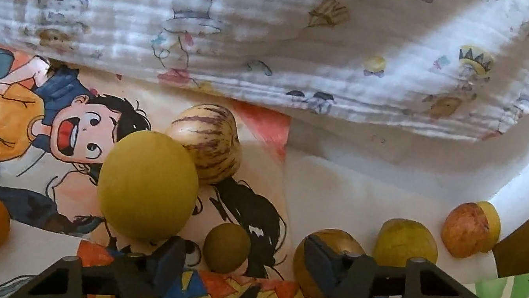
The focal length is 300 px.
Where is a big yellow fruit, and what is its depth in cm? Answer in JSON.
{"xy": [147, 178], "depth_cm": 13.4}
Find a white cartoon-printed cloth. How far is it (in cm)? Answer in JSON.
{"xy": [412, 14], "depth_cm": 15.4}
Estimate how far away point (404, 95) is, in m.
0.189
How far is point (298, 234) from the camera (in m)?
0.209
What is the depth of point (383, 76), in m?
0.186
